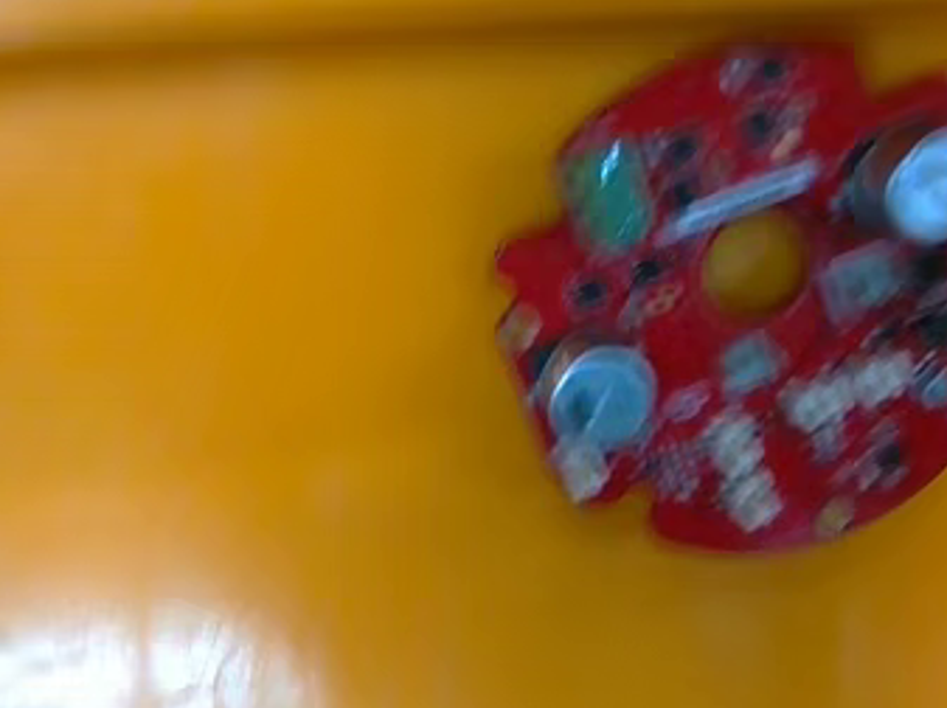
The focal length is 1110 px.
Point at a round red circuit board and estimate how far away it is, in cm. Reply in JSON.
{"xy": [864, 383], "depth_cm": 19.5}
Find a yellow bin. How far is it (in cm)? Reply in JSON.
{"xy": [288, 490], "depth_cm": 20.8}
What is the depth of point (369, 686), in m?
0.229
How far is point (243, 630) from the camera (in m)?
0.220
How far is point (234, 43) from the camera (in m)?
0.174
